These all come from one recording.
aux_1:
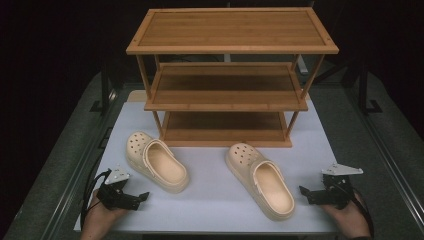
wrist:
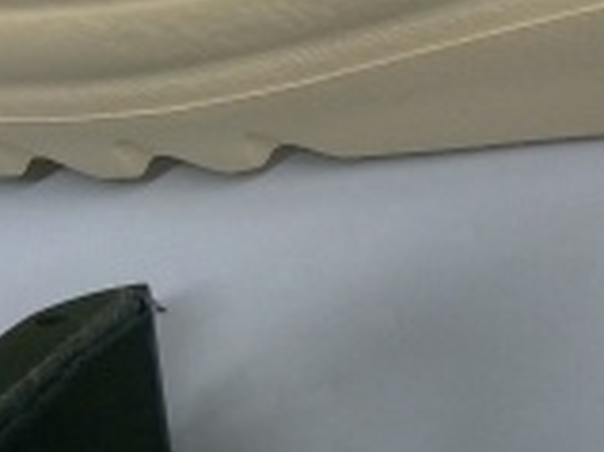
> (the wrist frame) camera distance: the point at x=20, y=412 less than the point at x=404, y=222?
Yes
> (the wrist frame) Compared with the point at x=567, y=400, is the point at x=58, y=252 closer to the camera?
No
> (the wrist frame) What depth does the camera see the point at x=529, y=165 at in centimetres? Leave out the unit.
12.6
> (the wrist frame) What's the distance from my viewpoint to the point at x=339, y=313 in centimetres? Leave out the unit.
12.2
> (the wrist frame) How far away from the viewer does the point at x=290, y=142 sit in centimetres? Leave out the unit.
12.3
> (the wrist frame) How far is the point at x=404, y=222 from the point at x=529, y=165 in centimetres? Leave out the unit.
2.2
